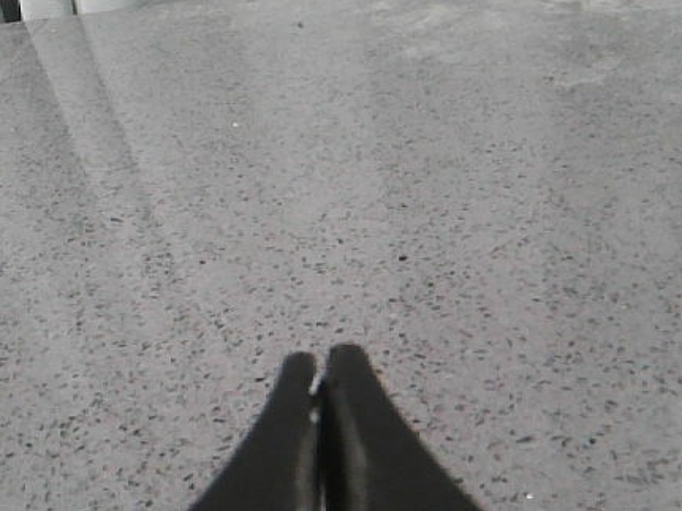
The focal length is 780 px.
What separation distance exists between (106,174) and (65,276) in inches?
3.35

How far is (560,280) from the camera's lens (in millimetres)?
258

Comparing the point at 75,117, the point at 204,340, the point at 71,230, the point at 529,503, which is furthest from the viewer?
the point at 75,117

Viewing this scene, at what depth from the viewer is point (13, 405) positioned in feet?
0.775

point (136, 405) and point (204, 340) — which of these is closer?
point (136, 405)

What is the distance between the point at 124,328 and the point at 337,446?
18.7 cm

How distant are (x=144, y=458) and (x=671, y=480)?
13.2 centimetres

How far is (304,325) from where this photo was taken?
253 mm

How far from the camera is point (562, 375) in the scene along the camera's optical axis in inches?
8.77

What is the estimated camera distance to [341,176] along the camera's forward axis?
1.103ft

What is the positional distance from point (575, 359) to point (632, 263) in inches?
2.09

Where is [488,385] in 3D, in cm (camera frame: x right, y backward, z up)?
(4.1, -22.3, -3.6)

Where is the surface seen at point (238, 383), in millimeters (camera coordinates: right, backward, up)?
(-30, -233, -38)

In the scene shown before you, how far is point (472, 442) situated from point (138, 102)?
12.21 inches

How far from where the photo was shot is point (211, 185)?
34.3 cm

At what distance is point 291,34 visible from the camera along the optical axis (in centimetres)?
51.8

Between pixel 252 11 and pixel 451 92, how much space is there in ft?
0.773

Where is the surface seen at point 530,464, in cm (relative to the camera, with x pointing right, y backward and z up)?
(4.7, -19.9, -5.1)

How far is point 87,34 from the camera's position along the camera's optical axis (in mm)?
568

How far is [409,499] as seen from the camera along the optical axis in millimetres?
76

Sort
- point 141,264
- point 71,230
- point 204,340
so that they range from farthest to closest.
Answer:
point 71,230
point 141,264
point 204,340

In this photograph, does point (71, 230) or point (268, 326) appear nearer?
point (268, 326)
